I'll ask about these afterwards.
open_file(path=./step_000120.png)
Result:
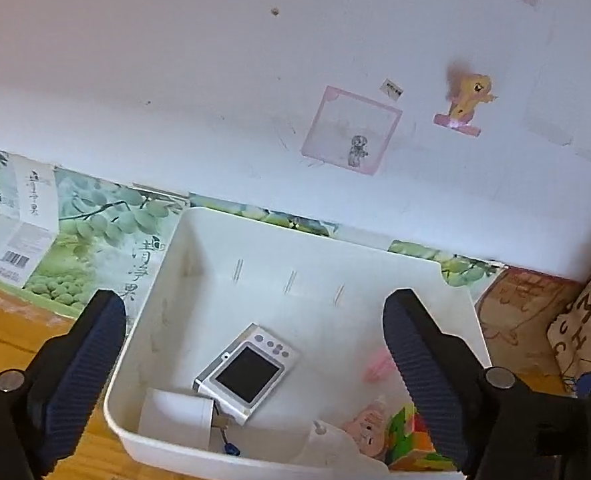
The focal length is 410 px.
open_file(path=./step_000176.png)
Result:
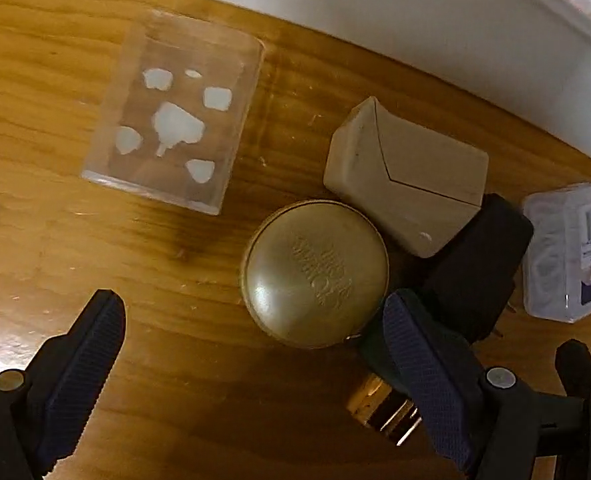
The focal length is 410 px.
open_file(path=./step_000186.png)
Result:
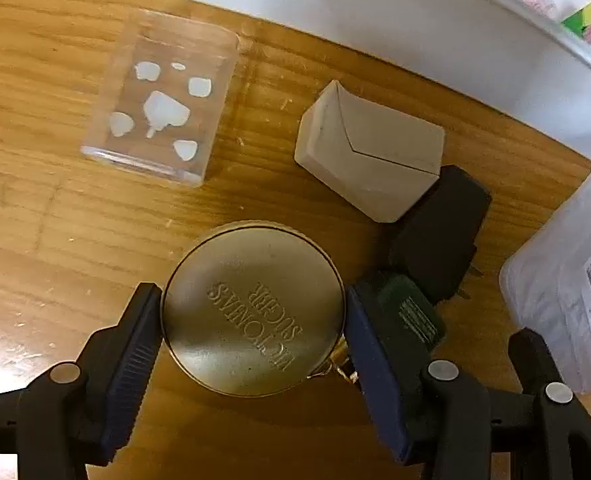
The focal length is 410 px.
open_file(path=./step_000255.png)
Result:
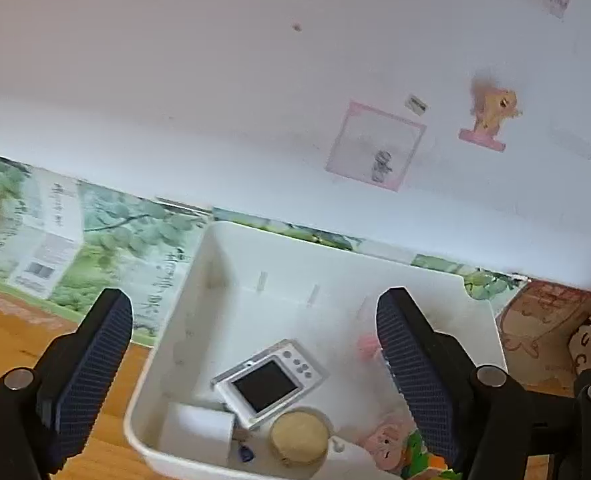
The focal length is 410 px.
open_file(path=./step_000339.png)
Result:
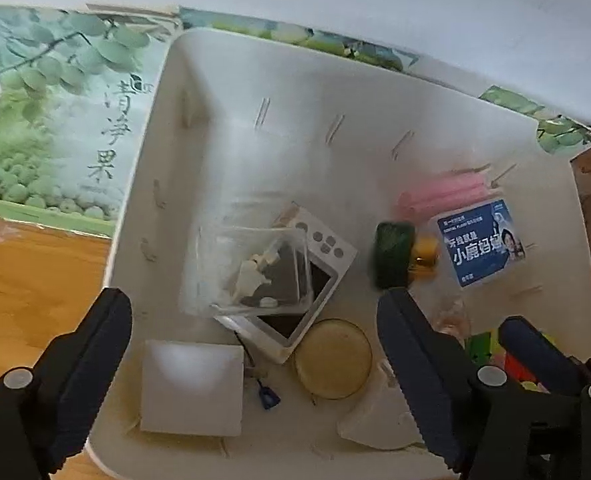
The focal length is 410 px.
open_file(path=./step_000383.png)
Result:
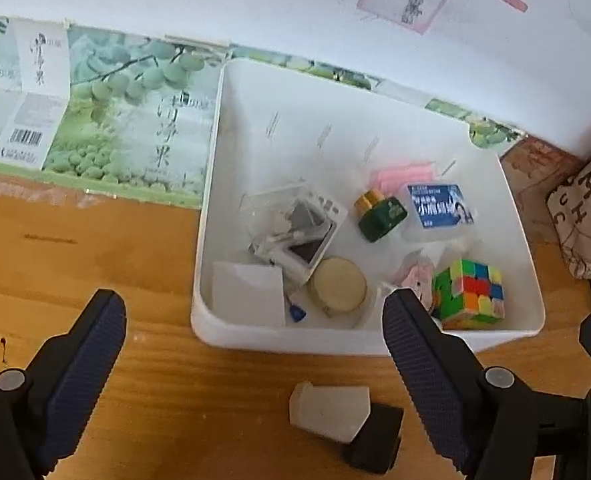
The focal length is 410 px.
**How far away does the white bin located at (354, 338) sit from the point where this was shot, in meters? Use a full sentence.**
The white bin located at (354, 338) has a depth from the camera of 0.266 m.

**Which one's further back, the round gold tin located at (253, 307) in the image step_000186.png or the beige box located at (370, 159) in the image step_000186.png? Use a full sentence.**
Out of the round gold tin located at (253, 307) in the image step_000186.png and the beige box located at (370, 159) in the image step_000186.png, the one further from the camera is the beige box.

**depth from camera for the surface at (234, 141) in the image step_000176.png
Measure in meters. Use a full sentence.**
From the look of it, the surface at (234, 141) in the image step_000176.png is 0.140 m from the camera.

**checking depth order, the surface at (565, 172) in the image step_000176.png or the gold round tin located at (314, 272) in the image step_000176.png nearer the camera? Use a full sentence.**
Between the surface at (565, 172) in the image step_000176.png and the gold round tin located at (314, 272) in the image step_000176.png, the lens is nearest to the gold round tin located at (314, 272) in the image step_000176.png.

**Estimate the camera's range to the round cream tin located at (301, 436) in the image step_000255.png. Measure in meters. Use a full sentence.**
The round cream tin located at (301, 436) in the image step_000255.png appears at a camera distance of 0.323 m.

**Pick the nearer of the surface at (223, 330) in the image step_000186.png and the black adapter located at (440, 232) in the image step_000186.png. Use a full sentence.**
For the surface at (223, 330) in the image step_000186.png versus the black adapter located at (440, 232) in the image step_000186.png, closer to the camera is the surface at (223, 330) in the image step_000186.png.

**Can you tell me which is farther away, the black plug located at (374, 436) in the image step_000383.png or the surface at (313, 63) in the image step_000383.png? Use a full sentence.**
Measured from the camera, the farther of the black plug located at (374, 436) in the image step_000383.png and the surface at (313, 63) in the image step_000383.png is the surface at (313, 63) in the image step_000383.png.

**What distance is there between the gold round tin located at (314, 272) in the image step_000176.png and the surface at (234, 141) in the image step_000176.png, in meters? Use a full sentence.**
The distance separating the gold round tin located at (314, 272) in the image step_000176.png and the surface at (234, 141) in the image step_000176.png is roughly 0.053 m.

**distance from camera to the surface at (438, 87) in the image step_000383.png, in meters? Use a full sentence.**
Relative to the camera, the surface at (438, 87) in the image step_000383.png sits at a depth of 0.376 m.

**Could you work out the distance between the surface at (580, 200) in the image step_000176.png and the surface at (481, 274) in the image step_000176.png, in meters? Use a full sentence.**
The Euclidean distance from the surface at (580, 200) in the image step_000176.png to the surface at (481, 274) in the image step_000176.png measures 0.061 m.

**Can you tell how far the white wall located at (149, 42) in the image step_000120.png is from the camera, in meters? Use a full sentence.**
Relative to the camera, the white wall located at (149, 42) in the image step_000120.png sits at a depth of 0.290 m.

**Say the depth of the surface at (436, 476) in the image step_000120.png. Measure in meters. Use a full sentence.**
Along the camera's viewing axis, the surface at (436, 476) in the image step_000120.png is 0.249 m out.

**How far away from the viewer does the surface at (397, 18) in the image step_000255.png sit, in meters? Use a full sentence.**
Along the camera's viewing axis, the surface at (397, 18) in the image step_000255.png is 0.268 m out.

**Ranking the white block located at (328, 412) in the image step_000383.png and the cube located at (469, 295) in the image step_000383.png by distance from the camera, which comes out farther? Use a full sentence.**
Checking the white block located at (328, 412) in the image step_000383.png against the cube located at (469, 295) in the image step_000383.png, the farther from the camera turns out to be the cube.

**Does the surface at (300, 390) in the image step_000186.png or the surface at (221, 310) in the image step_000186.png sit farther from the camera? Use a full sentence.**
Out of the surface at (300, 390) in the image step_000186.png and the surface at (221, 310) in the image step_000186.png, the one further from the camera is the surface at (300, 390) in the image step_000186.png.

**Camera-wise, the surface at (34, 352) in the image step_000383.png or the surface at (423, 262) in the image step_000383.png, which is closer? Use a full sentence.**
Checking the surface at (34, 352) in the image step_000383.png against the surface at (423, 262) in the image step_000383.png, the one with less depth is the surface at (34, 352) in the image step_000383.png.

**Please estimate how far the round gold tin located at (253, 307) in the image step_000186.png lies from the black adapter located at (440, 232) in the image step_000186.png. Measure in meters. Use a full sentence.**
The distance of the round gold tin located at (253, 307) in the image step_000186.png from the black adapter located at (440, 232) in the image step_000186.png is about 0.090 m.

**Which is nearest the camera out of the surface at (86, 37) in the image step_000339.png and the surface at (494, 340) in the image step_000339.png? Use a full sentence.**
Checking the surface at (86, 37) in the image step_000339.png against the surface at (494, 340) in the image step_000339.png, the one with less depth is the surface at (86, 37) in the image step_000339.png.

